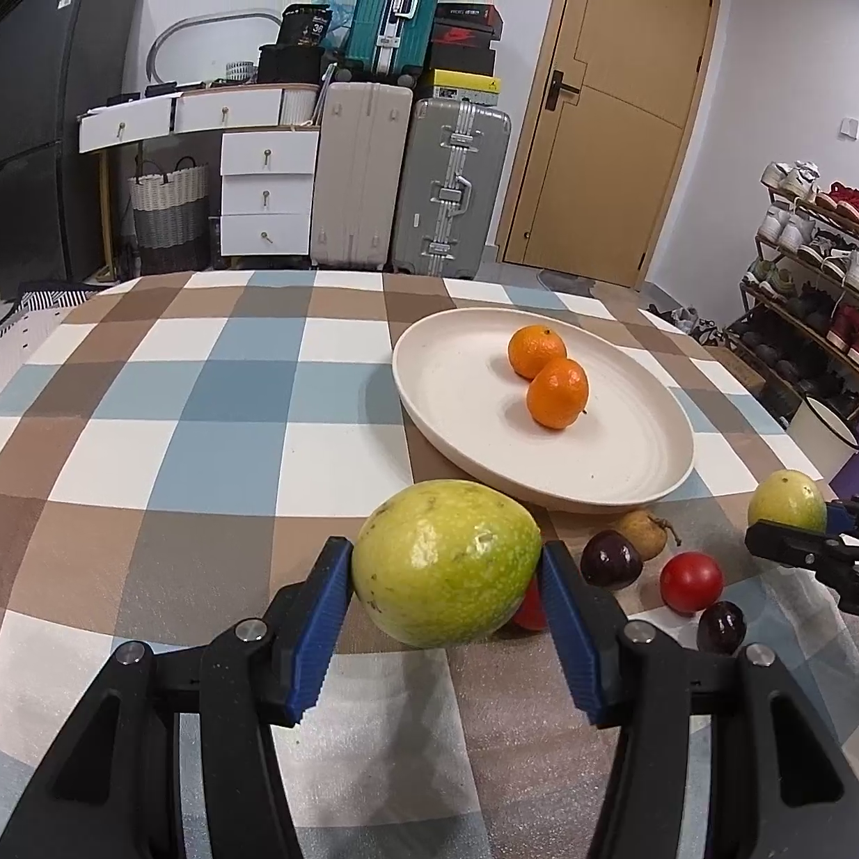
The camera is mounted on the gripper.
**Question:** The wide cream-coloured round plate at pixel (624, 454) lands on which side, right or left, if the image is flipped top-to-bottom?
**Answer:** right

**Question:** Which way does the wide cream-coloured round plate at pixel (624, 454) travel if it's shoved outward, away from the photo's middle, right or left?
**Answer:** right

